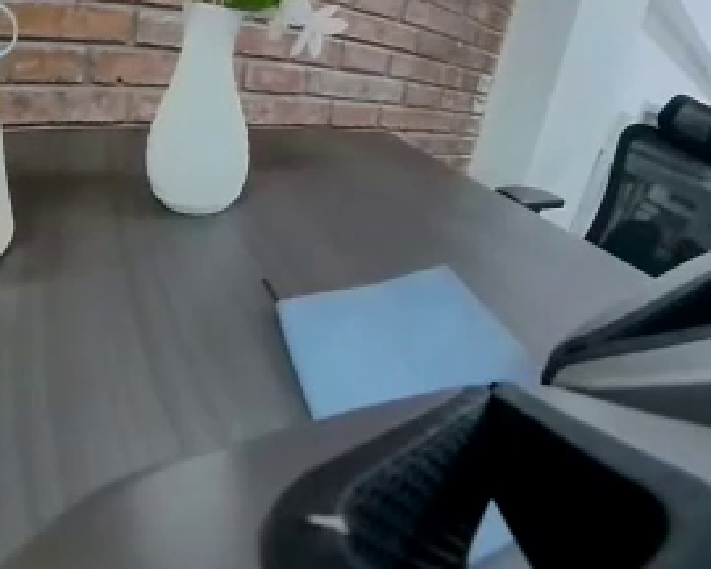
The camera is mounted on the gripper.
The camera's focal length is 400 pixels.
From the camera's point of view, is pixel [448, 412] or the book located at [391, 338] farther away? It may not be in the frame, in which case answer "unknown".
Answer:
the book located at [391, 338]
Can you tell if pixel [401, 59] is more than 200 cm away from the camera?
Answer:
nope
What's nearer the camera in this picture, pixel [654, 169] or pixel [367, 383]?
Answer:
pixel [367, 383]
